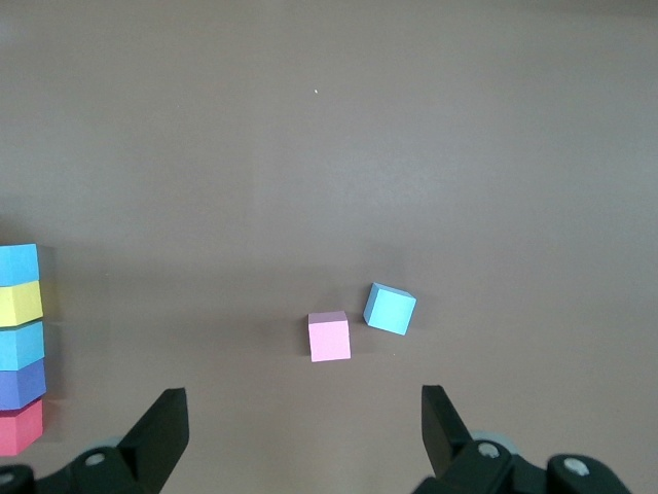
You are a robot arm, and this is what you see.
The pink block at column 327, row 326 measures 0.06 metres across.
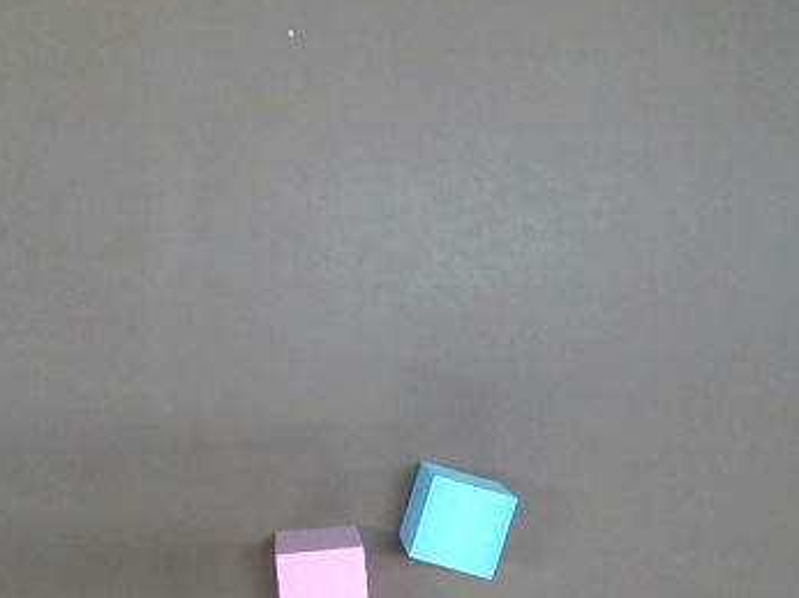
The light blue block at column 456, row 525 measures 0.07 metres across.
